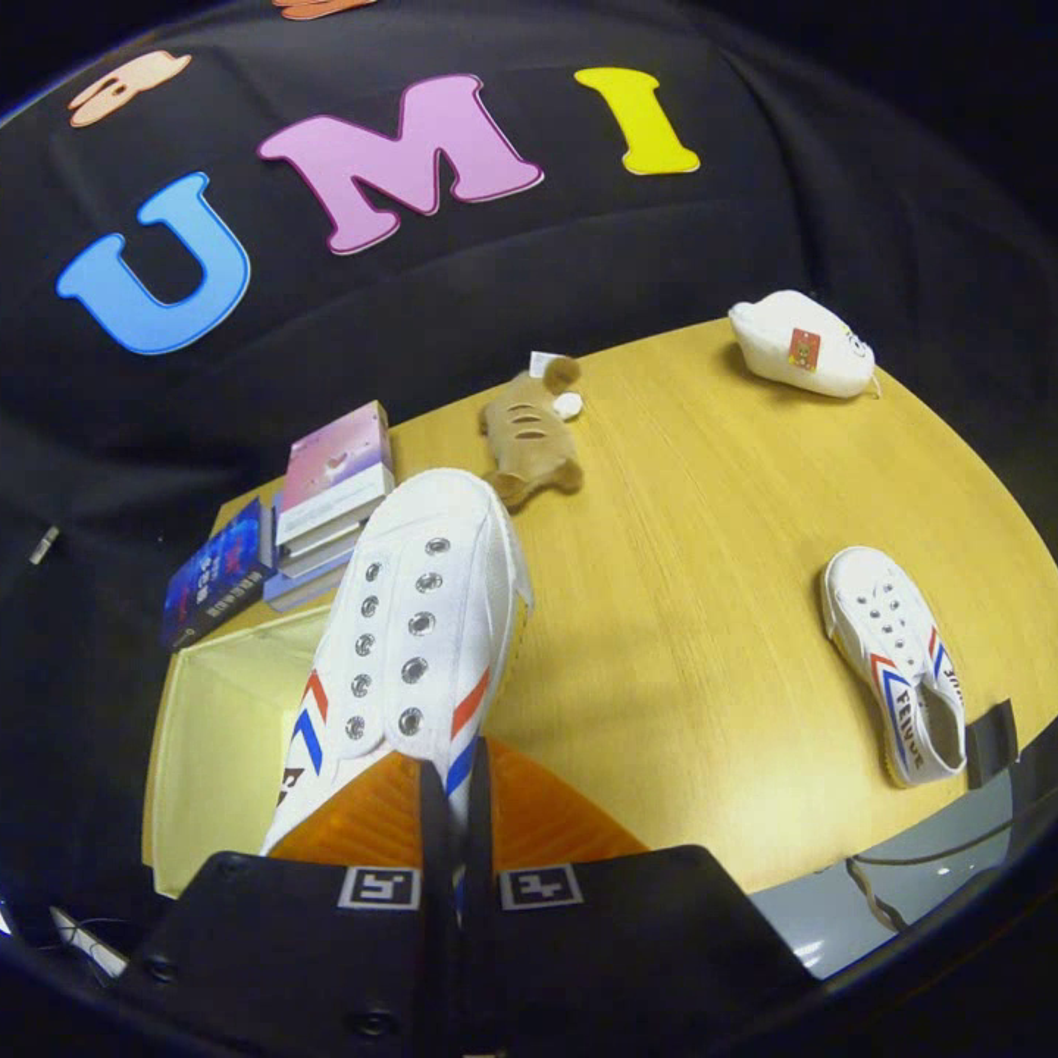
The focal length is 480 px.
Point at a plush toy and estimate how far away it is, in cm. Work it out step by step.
Pixel: (529, 438)
Edges: (484, 434), (569, 430)
Apparent span = √((569 − 484)² + (434 − 430)²) = 85 px
Real span ≈ 10.4 cm
Depth = focal length × real span ÷ apparent span = 480 × 10.4 ÷ 85 = 58.7 cm
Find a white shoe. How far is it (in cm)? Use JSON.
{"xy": [406, 714], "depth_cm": 13.7}
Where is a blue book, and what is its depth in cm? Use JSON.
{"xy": [216, 585], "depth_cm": 61.3}
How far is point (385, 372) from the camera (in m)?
0.749
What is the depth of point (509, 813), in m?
0.096
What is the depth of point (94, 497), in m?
0.832
